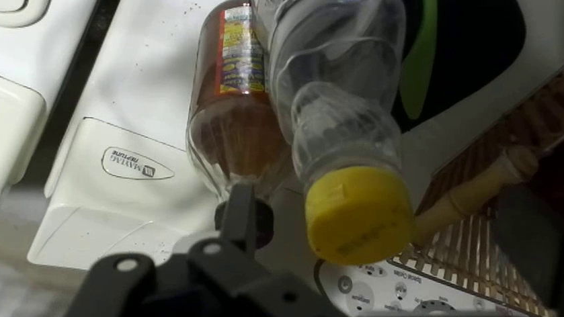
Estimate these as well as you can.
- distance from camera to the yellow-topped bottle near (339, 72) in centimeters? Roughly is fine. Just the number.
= 19
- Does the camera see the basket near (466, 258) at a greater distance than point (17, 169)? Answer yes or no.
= yes
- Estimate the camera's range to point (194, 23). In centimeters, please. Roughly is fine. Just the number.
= 38
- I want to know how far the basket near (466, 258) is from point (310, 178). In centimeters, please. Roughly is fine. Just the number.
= 40
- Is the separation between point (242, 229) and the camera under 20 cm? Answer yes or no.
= yes
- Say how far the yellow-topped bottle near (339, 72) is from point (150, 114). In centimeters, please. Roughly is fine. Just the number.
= 29
